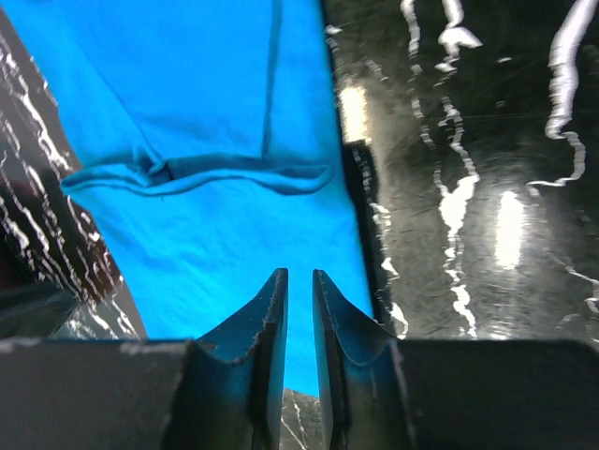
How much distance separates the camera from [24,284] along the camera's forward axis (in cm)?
49.8

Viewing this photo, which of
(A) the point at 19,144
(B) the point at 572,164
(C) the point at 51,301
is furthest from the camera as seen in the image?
(A) the point at 19,144

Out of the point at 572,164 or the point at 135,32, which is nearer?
the point at 572,164

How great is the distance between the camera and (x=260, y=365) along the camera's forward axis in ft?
0.202

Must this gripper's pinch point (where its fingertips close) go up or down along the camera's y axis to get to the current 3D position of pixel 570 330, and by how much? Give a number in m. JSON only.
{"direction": "down", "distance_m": 0.029}

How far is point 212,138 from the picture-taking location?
20.4 cm

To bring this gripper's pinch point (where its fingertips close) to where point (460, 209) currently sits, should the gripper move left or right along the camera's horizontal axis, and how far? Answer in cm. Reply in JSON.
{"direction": "right", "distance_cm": 7.5}

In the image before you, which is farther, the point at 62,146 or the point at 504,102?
the point at 62,146

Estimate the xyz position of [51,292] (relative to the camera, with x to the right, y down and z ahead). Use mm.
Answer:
(-169, 43, 243)

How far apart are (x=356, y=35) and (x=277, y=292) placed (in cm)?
11.4

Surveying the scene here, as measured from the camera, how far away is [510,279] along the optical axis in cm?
17.6

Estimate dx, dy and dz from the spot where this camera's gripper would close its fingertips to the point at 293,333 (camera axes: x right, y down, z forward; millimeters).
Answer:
(-5, 51, 97)

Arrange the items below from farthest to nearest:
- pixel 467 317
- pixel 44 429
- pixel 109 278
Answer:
pixel 109 278
pixel 467 317
pixel 44 429

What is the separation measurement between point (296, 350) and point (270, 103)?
0.163 m

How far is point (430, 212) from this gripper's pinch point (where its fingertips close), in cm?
7.5

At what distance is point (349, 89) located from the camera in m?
0.167

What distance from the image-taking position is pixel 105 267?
36.7 cm

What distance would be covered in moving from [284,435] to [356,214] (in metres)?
0.277

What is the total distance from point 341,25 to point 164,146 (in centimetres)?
12.5

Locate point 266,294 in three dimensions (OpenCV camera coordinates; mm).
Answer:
(-11, 20, 112)

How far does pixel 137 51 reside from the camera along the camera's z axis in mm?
198

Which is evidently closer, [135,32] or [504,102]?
[504,102]

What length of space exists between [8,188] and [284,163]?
0.357 m

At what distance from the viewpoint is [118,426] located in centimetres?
3.0

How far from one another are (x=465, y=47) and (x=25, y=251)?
515 mm

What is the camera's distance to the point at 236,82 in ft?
0.597

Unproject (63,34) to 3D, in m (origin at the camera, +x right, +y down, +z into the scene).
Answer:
(-0.147, -0.119, 0.222)
